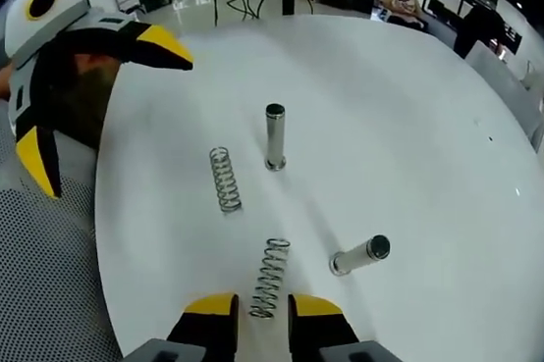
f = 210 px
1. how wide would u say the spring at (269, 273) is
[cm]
1.7
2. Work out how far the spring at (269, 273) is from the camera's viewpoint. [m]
0.131
